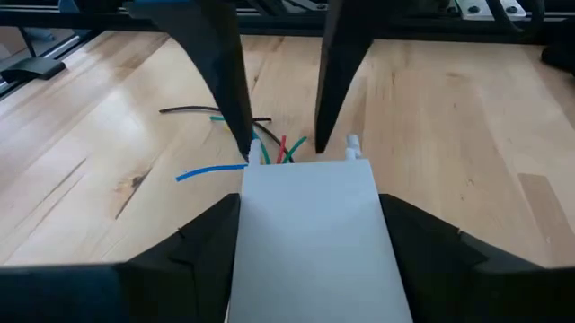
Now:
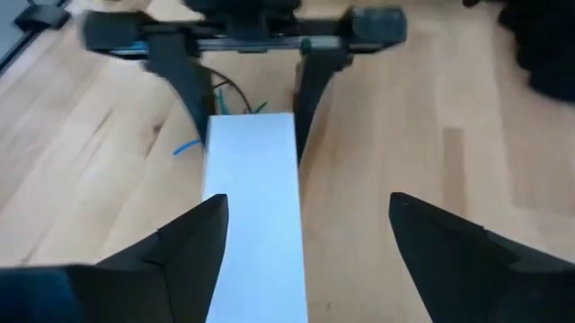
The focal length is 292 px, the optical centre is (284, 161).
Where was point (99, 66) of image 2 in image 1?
[81, 114]
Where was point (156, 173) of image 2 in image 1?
[126, 242]
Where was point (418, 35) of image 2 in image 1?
[453, 76]
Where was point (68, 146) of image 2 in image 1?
[15, 206]
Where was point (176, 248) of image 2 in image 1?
on the gripper
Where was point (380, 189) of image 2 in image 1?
hidden
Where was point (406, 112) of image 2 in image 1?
[462, 157]
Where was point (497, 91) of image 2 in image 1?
[574, 130]
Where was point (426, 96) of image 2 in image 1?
[482, 138]
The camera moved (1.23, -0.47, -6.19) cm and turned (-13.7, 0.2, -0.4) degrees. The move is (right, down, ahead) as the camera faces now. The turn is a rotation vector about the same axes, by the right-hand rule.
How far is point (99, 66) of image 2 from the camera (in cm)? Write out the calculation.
Same point in image 1: (81, 114)
Lens distortion: small
Corrected for the turn = (81, 114) rotated by (13.7, -0.2, 0.4) degrees = (65, 36)
Shift in x = 65 - 99 = -34 px
Pixels from centre = 65 - 284 = -219 px
Depth = (focal length · move right - pixels from centre · move ahead) / shift = (292 · 1.23 - (-219) · (-6.19)) / (-34) = (359.16 - 1355.61) / (-34) = -996.45 / (-34) = 29.3 cm
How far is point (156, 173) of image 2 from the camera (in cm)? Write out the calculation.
Same point in image 1: (126, 242)
Lens distortion: small
Corrected for the turn = (126, 242) rotated by (13.7, -0.2, 0.4) degrees = (130, 169)
Shift in x = 130 - 156 = -26 px
Pixels from centre = 130 - 284 = -154 px
Depth = (focal length · move right - pixels from centre · move ahead) / shift = (292 · 1.23 - (-154) · (-6.19)) / (-26) = (359.16 - 953.26) / (-26) = -594.1 / (-26) = 22.9 cm
